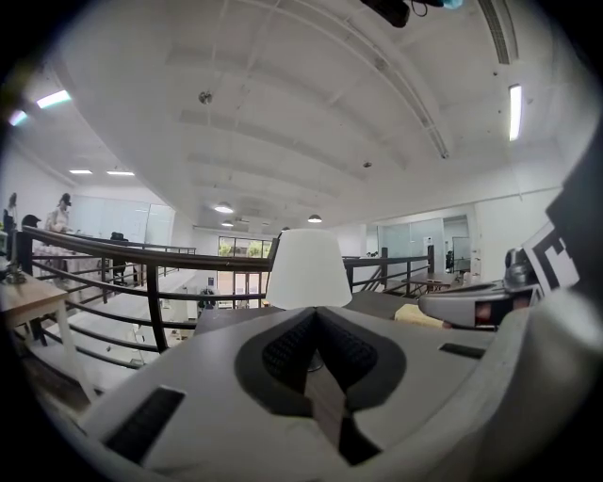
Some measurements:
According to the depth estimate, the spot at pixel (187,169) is 3.10 m from the camera.
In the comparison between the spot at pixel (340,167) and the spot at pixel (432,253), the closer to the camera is the spot at pixel (432,253).
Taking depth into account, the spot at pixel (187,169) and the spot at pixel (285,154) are 2.86 m apart.
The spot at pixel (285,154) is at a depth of 3.26 m.
